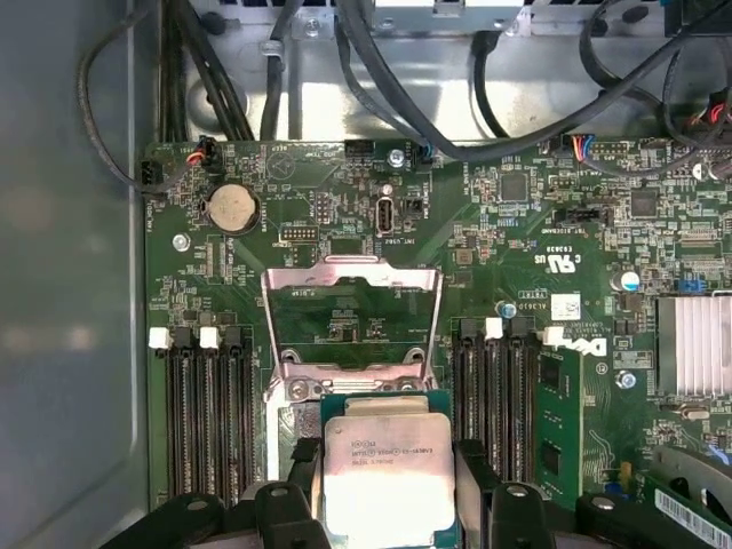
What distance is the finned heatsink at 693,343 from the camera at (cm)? 18.8 cm
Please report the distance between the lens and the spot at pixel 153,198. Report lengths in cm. 19.8 cm
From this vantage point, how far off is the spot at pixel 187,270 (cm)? 19.8 cm
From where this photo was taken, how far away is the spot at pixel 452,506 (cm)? 15.0 cm
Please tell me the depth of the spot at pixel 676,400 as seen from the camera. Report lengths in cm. 19.9 cm
